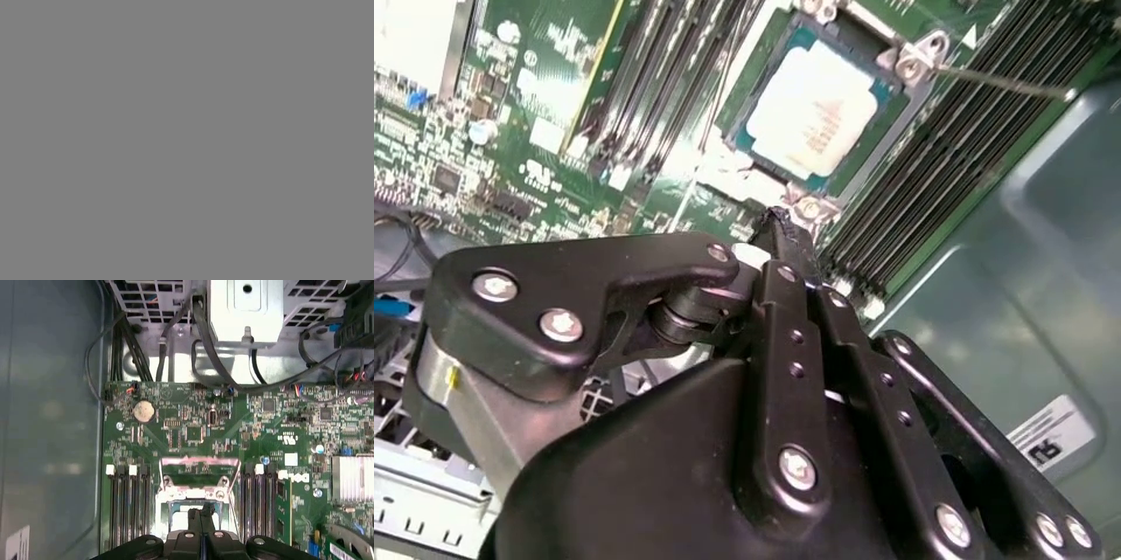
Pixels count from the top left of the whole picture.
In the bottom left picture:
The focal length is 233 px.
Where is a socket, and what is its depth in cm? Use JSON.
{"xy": [195, 481], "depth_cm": 22.6}
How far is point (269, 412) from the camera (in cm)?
23.1
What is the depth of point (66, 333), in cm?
15.9
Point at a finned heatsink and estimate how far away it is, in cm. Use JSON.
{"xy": [351, 479], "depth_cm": 22.0}
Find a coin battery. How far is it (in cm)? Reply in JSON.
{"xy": [143, 411], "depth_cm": 22.3}
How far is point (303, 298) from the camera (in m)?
0.192
